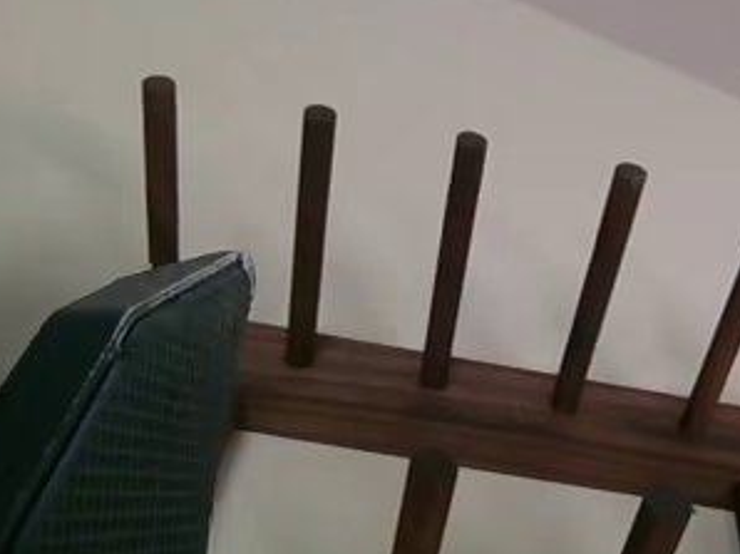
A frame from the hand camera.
Q: Estimate how far from the lens the surface at (83, 503) is. Answer in centimetres. Roughly is fine.
A: 7 centimeters
Q: The surface at (641, 468) closer than the surface at (622, 80)? (yes/no)
A: yes
Q: how far away is the surface at (289, 344) from the camera in this shot
Answer in centimetres. Roughly is fine.
A: 27 centimeters
Q: please estimate depth for the surface at (266, 398)
Answer in centimetres. Roughly is fine.
A: 27 centimeters
Q: What is the Euclidean distance between the surface at (535, 1) and the surface at (622, 80) in centimetres? Roughly is fine.
A: 10 centimeters
Q: Verify: the surface at (535, 1) has smaller depth from the camera than the surface at (319, 408). (yes/no)
A: no
